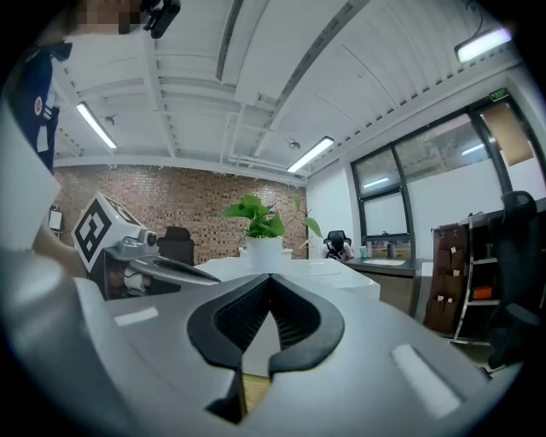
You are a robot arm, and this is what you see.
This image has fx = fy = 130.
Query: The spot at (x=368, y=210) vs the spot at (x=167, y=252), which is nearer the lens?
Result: The spot at (x=167, y=252), by the look of it.
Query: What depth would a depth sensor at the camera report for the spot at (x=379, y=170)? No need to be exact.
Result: Approximately 196 centimeters.
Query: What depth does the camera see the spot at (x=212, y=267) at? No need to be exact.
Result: It's about 33 centimeters away.
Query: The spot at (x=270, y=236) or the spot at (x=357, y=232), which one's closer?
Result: The spot at (x=270, y=236) is the nearer one.
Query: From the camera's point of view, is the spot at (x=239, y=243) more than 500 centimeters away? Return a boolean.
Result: False
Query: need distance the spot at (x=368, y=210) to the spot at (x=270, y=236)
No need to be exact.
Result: Estimated: 263 centimeters.
